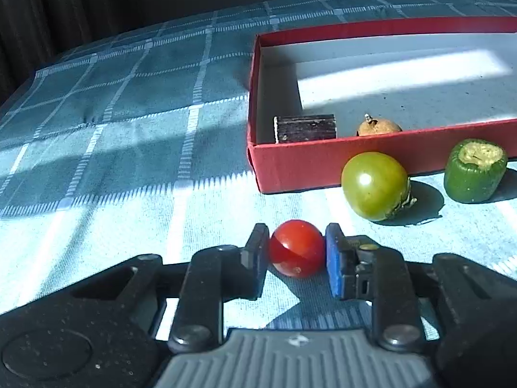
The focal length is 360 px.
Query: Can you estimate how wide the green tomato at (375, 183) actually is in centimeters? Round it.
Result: approx. 3 cm
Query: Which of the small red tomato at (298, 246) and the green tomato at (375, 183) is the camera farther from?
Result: the green tomato
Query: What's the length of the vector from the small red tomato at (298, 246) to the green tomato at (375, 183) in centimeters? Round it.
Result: approx. 5 cm
